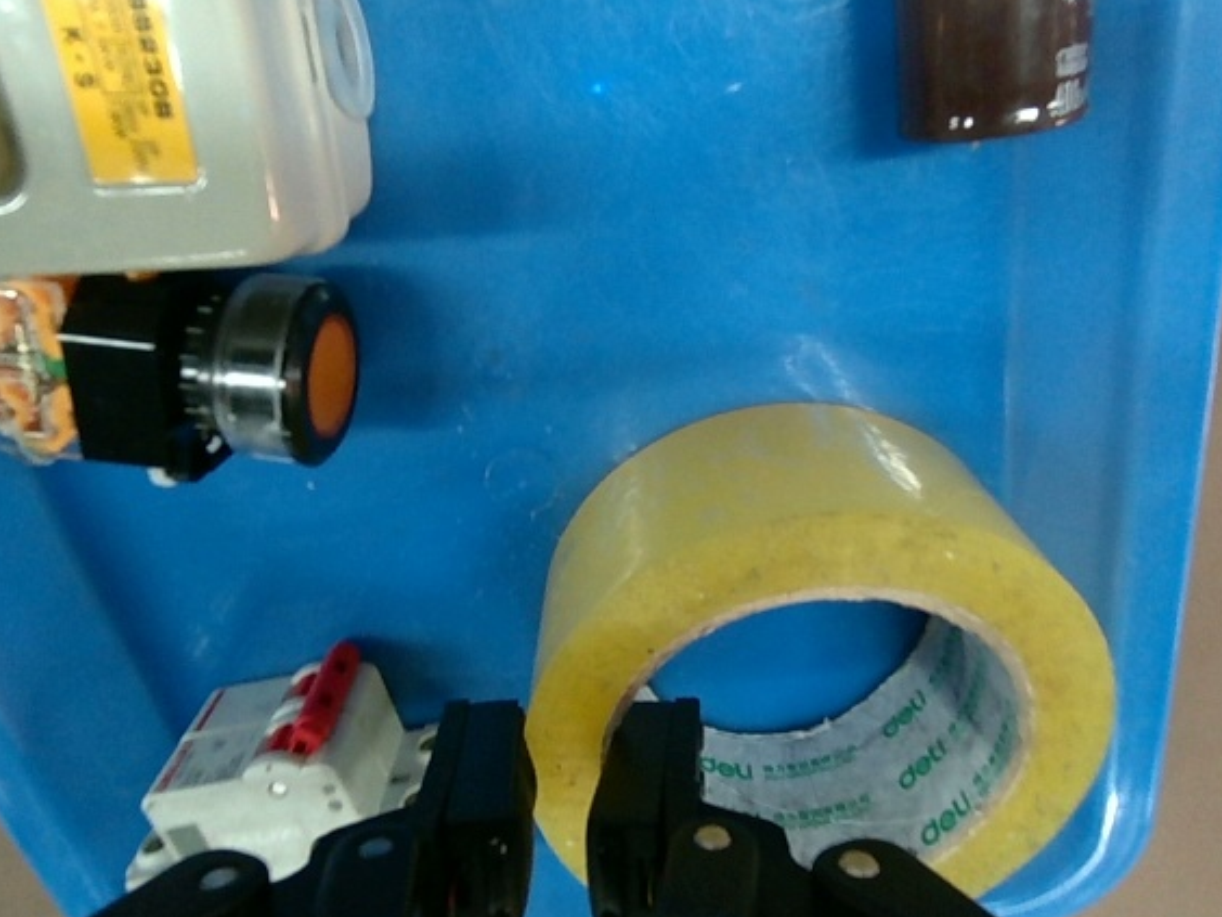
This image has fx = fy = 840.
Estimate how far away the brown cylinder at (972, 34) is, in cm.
12.4
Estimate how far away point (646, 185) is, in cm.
16.1
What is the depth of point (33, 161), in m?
0.11
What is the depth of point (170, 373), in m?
0.14
